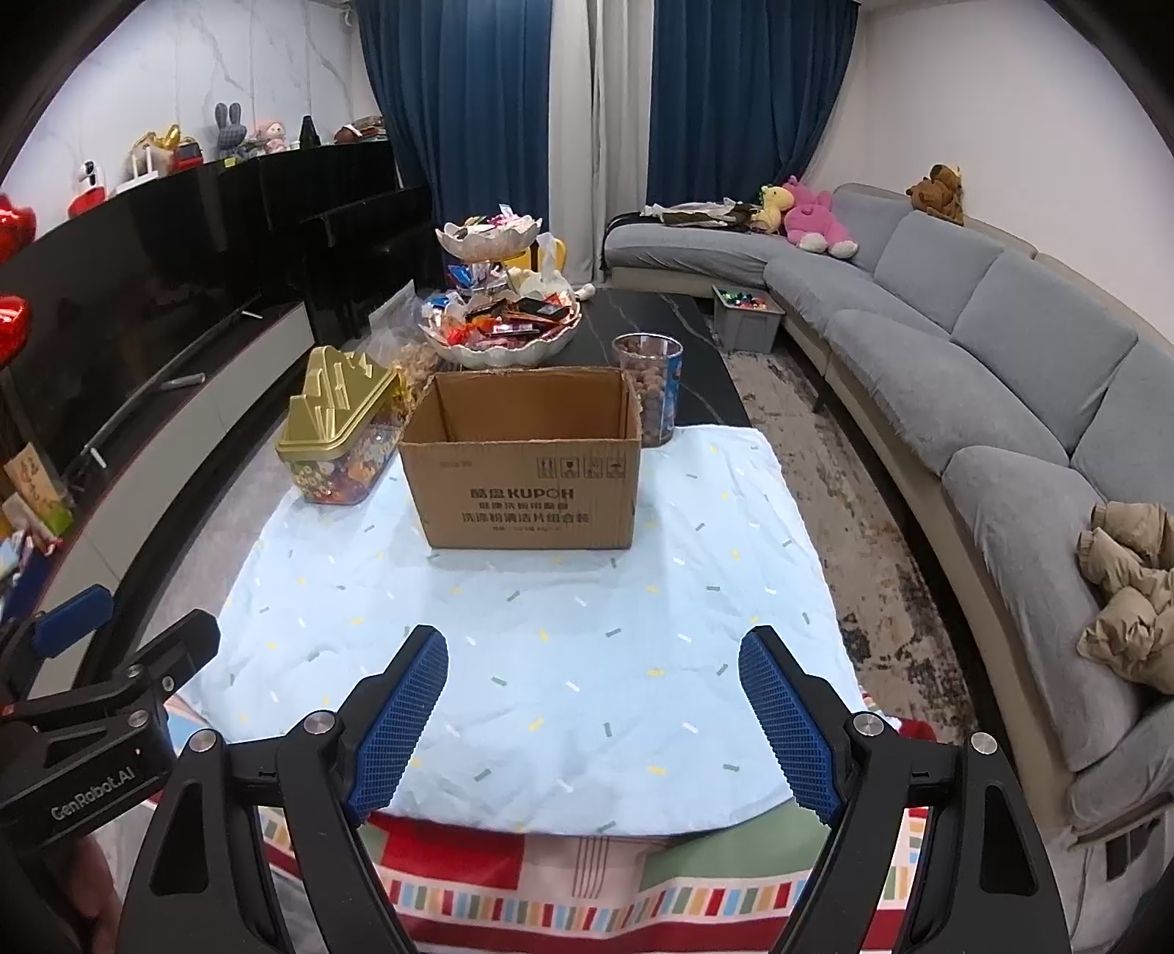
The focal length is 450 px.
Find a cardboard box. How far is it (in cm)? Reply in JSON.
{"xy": [511, 459], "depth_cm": 40.9}
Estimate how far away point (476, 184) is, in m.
2.136
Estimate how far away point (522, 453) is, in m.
0.405
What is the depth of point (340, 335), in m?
1.954
